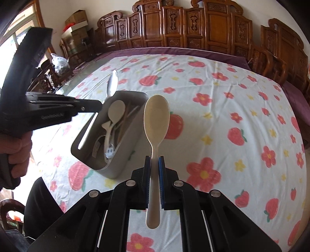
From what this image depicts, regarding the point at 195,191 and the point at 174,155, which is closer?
the point at 195,191

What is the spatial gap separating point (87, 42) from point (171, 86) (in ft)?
5.694

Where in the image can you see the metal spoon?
(112,83)

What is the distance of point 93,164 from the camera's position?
0.246 metres

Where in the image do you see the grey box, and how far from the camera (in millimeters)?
(124,164), 230 millimeters

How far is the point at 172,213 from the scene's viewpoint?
0.167 metres

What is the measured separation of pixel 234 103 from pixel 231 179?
22.5 cm

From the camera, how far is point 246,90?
31.7 centimetres

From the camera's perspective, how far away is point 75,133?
0.318 metres

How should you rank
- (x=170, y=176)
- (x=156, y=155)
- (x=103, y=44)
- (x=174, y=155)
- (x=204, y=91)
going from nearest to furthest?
(x=170, y=176) → (x=156, y=155) → (x=174, y=155) → (x=204, y=91) → (x=103, y=44)

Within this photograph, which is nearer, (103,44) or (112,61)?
(112,61)

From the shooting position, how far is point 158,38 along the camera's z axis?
1035 mm

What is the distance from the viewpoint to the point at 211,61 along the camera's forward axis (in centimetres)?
47.0

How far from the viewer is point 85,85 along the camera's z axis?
52.7cm

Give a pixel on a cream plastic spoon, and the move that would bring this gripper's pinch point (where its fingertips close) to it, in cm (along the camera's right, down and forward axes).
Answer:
(156, 116), offset (0.2, -5.4, 2.0)

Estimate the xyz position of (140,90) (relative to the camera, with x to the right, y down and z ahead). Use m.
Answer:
(-0.048, -0.137, 0.386)

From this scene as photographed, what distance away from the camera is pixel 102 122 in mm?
302

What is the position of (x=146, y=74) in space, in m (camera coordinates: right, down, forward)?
(-0.032, -0.229, 0.450)

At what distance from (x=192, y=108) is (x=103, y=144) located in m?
0.245

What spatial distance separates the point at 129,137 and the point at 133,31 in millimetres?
1516
